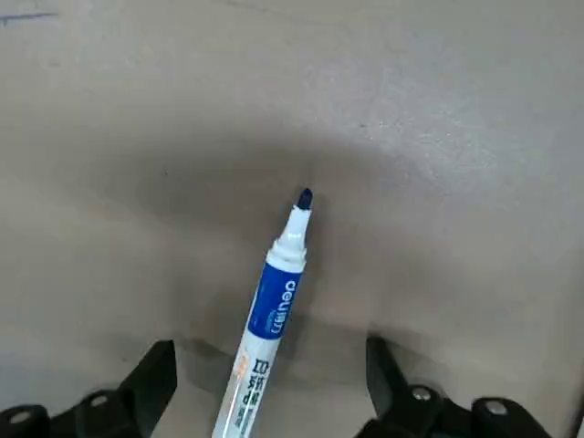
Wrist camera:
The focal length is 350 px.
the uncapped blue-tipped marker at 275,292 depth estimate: 13.2 centimetres
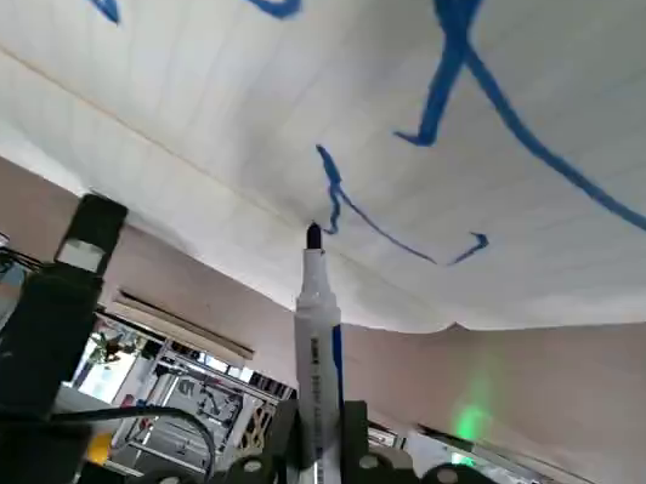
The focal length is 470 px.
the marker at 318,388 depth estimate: 13.6 centimetres
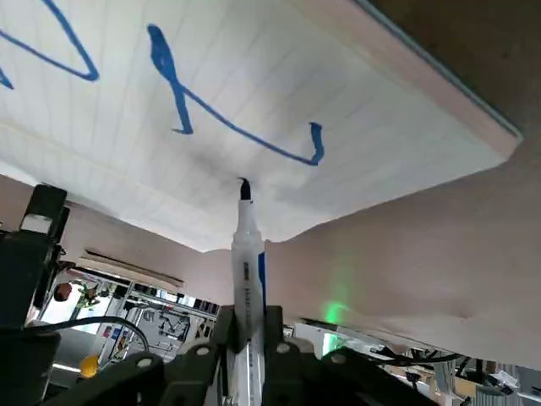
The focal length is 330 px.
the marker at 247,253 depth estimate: 13.2 centimetres
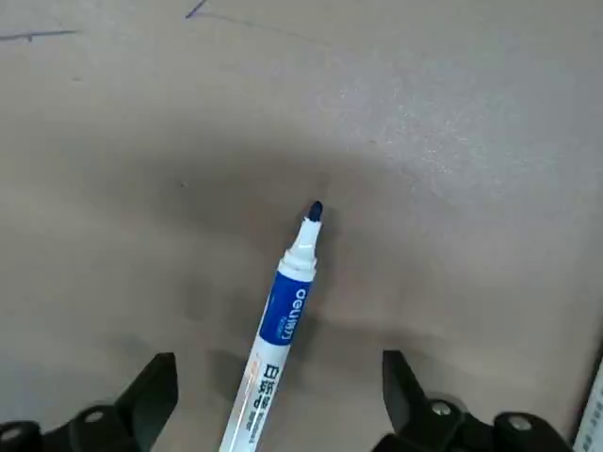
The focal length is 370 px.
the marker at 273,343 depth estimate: 14.5 centimetres
